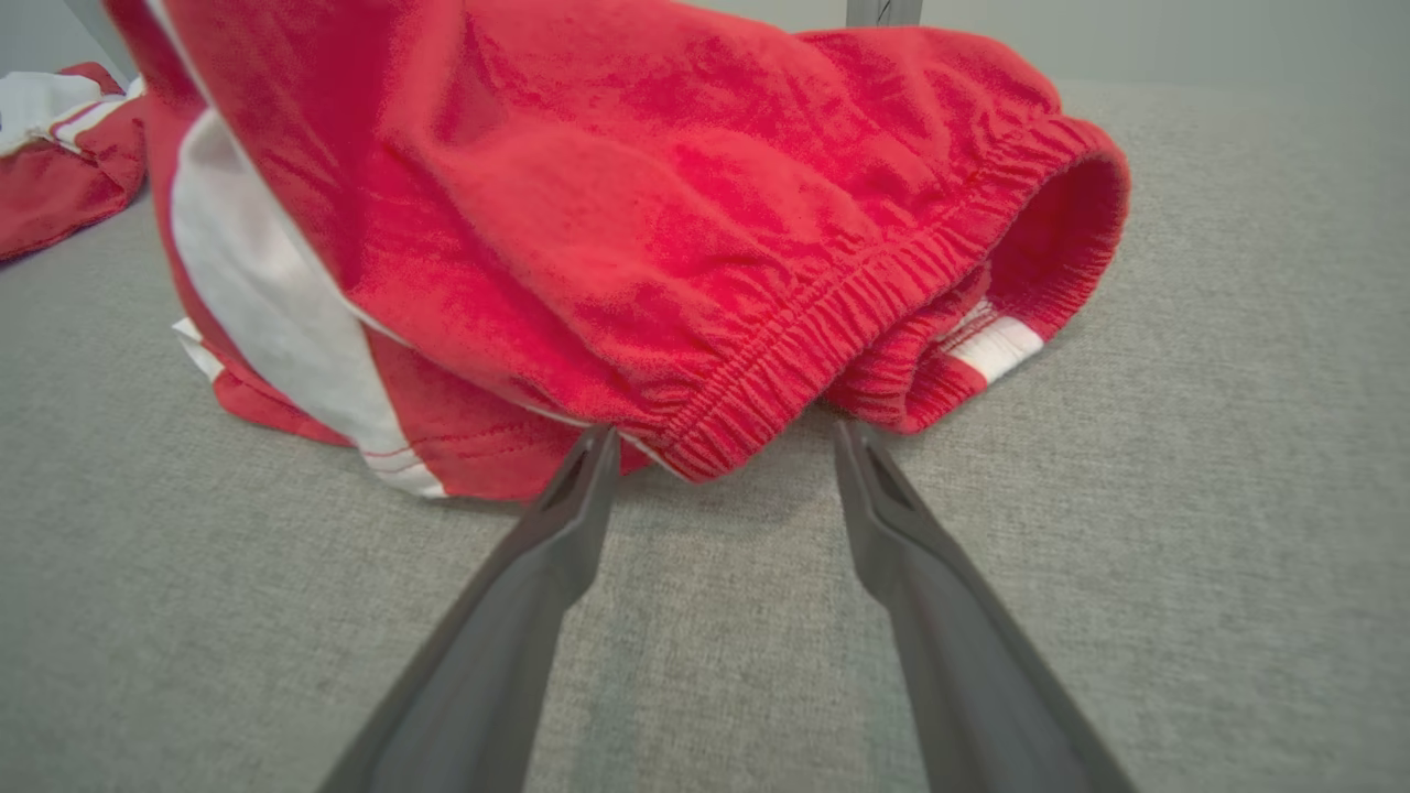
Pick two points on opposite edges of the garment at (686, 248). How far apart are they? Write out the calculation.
Physical size ≈ 22.6 cm
Endpoints: (166, 248), (1114, 248)
Apparent size = 1114 - 166 = 948 px
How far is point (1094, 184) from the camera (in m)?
0.133
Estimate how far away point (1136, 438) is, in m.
0.138
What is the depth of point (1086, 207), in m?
0.139
